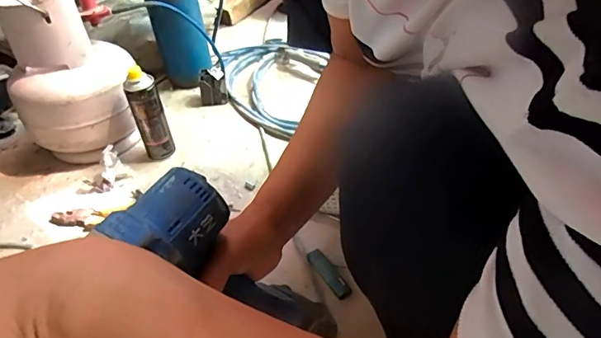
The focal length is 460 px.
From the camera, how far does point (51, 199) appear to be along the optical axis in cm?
76.0

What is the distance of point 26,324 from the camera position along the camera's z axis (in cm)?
19.6

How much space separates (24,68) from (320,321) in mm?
645

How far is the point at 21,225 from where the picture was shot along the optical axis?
72.4 centimetres

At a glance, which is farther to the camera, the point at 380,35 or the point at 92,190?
the point at 92,190

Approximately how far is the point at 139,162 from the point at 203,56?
0.32m

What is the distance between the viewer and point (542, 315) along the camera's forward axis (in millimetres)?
136

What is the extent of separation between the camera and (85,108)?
0.75m

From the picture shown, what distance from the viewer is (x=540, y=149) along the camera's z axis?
0.14 m

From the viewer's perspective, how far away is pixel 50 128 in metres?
0.76

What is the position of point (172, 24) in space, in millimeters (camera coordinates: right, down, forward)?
(-274, -312, 986)

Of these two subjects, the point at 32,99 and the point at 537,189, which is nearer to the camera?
the point at 537,189

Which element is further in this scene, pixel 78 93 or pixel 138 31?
pixel 138 31

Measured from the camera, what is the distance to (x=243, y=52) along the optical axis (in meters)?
1.12

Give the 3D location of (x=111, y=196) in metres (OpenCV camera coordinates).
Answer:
(-0.318, 0.047, 0.773)

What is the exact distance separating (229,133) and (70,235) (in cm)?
33.0

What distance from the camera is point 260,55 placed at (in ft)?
3.61

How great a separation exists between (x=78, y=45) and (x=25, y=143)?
0.29 meters

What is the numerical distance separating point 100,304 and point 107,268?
0.062 feet

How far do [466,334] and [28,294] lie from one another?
0.18 meters

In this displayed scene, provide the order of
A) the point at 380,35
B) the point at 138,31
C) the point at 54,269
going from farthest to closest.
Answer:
the point at 138,31
the point at 380,35
the point at 54,269

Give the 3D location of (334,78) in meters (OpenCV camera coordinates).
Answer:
(0.034, -0.089, 0.453)

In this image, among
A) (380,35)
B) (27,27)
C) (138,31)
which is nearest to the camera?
(380,35)
